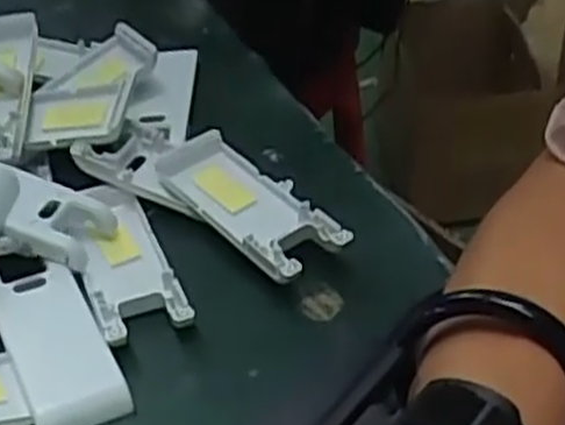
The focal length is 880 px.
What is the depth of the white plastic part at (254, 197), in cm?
41.5
